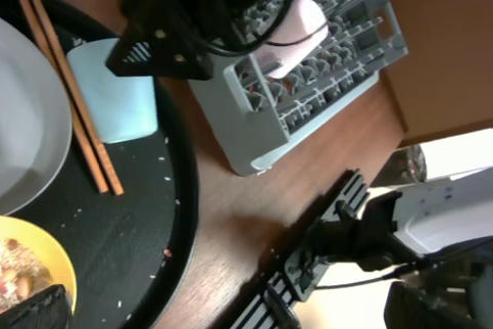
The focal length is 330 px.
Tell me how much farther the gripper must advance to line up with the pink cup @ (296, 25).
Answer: around 37.3 centimeters
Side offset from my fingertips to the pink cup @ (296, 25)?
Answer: right 8.0 centimeters
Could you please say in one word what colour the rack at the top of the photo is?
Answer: Grey
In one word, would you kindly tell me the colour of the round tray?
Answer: Black
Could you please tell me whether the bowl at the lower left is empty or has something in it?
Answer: It has food in it
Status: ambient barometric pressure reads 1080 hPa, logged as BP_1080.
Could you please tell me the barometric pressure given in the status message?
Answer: The barometric pressure is 1080 hPa, logged as BP_1080.
